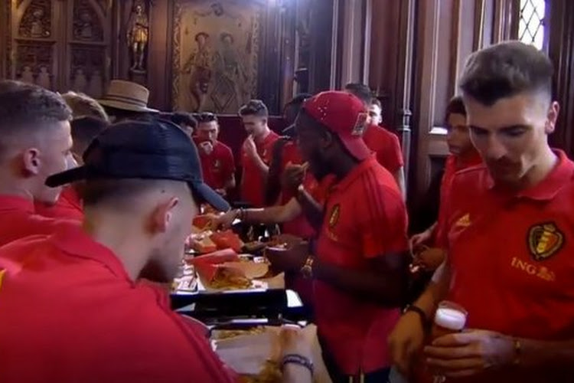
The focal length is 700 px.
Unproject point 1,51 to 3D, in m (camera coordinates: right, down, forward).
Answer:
(-3.99, -1.95, 9.80)

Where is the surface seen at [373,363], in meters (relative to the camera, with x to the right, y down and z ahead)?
(0.28, 0.55, 2.25)

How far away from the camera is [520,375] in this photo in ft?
4.97

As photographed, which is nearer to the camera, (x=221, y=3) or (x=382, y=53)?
(x=382, y=53)

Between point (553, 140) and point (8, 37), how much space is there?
8972mm

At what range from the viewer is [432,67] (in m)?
5.04

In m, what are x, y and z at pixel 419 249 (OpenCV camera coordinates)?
(0.57, 0.25, 3.04)

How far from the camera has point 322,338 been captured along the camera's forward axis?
7.60 feet

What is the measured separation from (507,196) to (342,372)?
36.7 inches

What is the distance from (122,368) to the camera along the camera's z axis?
1004 mm

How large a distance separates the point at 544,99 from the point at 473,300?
48cm

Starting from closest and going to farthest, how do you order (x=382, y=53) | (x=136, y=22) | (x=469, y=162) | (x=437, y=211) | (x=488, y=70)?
1. (x=488, y=70)
2. (x=469, y=162)
3. (x=437, y=211)
4. (x=382, y=53)
5. (x=136, y=22)

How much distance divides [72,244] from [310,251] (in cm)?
153

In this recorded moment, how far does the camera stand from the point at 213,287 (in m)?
2.63

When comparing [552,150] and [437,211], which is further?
[437,211]

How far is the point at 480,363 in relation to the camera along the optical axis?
1422 mm

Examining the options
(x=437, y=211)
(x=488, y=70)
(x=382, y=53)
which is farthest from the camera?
(x=382, y=53)

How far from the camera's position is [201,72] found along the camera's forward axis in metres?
10.4

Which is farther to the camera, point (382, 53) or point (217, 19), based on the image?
point (217, 19)

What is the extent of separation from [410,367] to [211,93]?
9.05 meters

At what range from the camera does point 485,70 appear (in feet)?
5.13

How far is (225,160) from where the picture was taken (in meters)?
6.43

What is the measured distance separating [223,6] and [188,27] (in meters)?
0.61
